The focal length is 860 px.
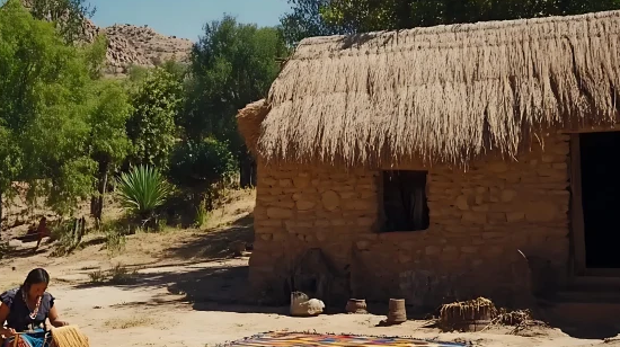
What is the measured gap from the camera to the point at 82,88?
17.9 metres

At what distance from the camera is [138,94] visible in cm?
2147

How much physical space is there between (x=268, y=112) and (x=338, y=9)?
214 inches

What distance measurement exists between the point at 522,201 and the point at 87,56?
1313 centimetres

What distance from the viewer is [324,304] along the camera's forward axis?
1022cm

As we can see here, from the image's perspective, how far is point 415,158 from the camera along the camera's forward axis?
9.97 metres

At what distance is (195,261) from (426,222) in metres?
5.66

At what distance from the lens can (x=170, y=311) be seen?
10.5 meters

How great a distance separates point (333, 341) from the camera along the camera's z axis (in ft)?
26.6

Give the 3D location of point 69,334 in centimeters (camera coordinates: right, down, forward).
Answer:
(-192, 128, 678)

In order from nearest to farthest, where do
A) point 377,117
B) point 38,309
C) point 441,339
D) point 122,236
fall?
point 38,309 → point 441,339 → point 377,117 → point 122,236

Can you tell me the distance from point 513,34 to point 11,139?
10032 millimetres

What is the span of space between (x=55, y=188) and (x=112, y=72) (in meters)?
27.1

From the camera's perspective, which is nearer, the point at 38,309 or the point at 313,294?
the point at 38,309

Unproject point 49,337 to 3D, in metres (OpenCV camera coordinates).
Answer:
(-2.07, 1.30, 6.76)

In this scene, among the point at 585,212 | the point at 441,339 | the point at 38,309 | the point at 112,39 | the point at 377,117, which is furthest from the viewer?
the point at 112,39

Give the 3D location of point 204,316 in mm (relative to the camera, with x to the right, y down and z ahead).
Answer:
(-1249, 1690, 10150)

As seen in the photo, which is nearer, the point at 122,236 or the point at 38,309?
the point at 38,309

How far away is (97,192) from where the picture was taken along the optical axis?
62.0 ft

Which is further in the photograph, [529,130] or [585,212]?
[585,212]

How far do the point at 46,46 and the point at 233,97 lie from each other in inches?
336

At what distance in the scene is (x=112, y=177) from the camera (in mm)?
20794

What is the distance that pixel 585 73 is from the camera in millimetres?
9798
